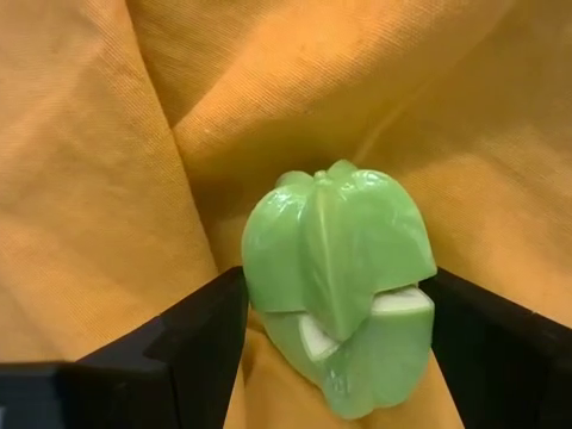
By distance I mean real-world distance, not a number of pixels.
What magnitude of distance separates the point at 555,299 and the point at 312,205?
9.9 centimetres

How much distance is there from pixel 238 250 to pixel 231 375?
45mm

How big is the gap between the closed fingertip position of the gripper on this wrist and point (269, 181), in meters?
0.036

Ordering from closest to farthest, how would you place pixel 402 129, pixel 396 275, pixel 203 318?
1. pixel 203 318
2. pixel 396 275
3. pixel 402 129

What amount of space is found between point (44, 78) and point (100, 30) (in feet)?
0.077

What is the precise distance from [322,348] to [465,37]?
8.7cm

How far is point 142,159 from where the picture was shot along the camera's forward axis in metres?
0.103

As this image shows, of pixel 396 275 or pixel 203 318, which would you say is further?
pixel 396 275

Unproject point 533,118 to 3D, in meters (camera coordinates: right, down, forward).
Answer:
(0.072, -0.028, 0.110)

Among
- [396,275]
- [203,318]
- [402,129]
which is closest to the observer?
[203,318]

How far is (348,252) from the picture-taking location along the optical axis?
3.55 inches

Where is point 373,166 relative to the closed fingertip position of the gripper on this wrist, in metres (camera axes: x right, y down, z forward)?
(0.013, -0.034, 0.011)

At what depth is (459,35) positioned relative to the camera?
9.5 centimetres

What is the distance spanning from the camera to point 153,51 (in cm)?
10.7

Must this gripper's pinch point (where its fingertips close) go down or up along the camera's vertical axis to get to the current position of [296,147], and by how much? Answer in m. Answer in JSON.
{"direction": "up", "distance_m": 0.038}

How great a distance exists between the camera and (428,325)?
0.094 meters

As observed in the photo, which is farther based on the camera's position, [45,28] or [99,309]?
[99,309]

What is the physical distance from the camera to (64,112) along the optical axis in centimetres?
10.2

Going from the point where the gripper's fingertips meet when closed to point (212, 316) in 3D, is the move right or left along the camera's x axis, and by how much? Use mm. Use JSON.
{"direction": "left", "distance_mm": 29}

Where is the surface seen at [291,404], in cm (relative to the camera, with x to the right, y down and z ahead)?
(0.2, 7.4, 15.0)

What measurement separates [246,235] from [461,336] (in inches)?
2.20

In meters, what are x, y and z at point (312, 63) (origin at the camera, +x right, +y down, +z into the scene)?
(0.007, -0.037, 0.095)

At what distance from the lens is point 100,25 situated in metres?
0.089

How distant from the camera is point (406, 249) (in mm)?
93

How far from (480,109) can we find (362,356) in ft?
0.254

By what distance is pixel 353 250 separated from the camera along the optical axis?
91 millimetres
